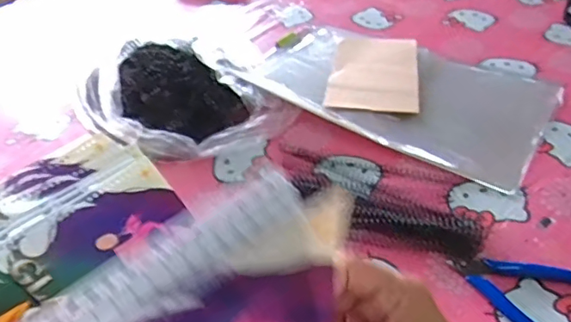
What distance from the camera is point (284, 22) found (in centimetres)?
97.2

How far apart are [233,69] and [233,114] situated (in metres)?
0.068

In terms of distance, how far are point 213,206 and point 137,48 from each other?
0.992 feet

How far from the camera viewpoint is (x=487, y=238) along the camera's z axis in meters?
0.535

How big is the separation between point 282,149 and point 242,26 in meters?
0.368

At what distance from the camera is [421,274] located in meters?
0.525

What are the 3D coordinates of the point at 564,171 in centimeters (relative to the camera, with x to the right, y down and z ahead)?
(31.1, 1.2, 60.5)

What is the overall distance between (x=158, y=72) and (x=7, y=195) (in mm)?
276

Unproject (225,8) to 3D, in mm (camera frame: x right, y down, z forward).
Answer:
(-113, -290, 1030)

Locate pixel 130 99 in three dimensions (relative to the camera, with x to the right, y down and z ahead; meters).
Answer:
(-0.209, -0.083, 0.731)

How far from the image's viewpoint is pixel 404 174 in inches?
24.71

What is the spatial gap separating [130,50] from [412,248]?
1.630 ft

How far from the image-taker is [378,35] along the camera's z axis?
0.883 metres

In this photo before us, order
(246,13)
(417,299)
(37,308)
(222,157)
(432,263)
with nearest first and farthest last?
(417,299)
(37,308)
(432,263)
(222,157)
(246,13)

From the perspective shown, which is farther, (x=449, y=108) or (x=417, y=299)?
(x=449, y=108)

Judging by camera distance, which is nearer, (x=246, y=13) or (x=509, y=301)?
(x=509, y=301)

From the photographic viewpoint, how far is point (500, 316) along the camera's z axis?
48.5 cm

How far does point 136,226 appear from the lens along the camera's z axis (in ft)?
1.741

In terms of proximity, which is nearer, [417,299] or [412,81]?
[417,299]

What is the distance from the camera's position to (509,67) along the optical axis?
0.790 meters

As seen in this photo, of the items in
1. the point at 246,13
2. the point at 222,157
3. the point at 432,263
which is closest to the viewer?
the point at 432,263

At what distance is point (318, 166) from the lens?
2.152 feet

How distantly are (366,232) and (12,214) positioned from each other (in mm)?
347
